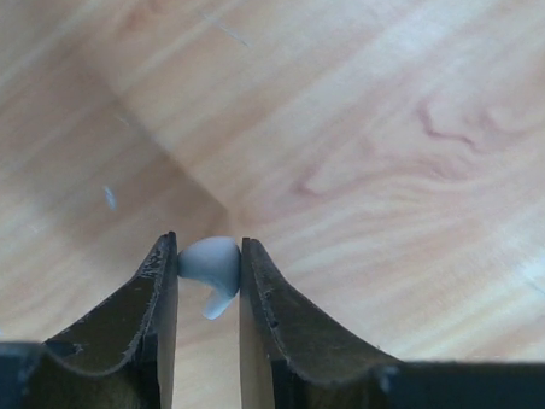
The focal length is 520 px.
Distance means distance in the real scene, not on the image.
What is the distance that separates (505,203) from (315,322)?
112 mm

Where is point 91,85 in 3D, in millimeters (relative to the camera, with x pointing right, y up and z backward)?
(-47, 31, -130)

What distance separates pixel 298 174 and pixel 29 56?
81mm

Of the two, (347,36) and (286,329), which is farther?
(347,36)

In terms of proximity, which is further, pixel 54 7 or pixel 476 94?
pixel 476 94

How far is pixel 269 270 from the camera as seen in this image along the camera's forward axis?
0.117 metres

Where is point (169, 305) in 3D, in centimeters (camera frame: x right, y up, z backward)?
(-1.9, -1.8, -9.3)

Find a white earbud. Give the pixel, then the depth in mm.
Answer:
[211, 268], 138 mm

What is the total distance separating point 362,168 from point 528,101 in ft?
0.168

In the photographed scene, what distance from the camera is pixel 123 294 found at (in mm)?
97

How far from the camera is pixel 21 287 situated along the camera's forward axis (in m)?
0.158

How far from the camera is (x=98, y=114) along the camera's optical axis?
0.442 feet

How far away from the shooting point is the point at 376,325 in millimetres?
194

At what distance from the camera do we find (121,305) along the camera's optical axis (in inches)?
3.62

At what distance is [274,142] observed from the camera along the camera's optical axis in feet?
0.490

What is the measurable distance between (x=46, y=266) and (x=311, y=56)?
10.0 cm

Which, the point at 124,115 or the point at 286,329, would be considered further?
the point at 124,115

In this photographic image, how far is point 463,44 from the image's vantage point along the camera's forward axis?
14.5 centimetres
